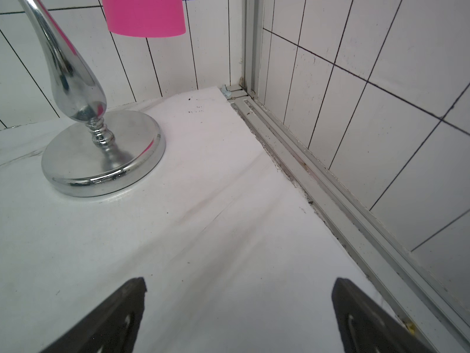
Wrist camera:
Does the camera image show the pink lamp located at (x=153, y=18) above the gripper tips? Yes.
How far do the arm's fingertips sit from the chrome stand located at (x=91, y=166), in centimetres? About 23.6 centimetres straight-line.
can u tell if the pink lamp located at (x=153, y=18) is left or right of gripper Looks like left.
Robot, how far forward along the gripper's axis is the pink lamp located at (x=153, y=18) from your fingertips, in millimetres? 182 millimetres forward.
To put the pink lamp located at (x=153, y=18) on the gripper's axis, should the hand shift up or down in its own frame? The gripper should go up.
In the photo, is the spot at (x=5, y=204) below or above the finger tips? The spot at (x=5, y=204) appears above the finger tips in the photo.
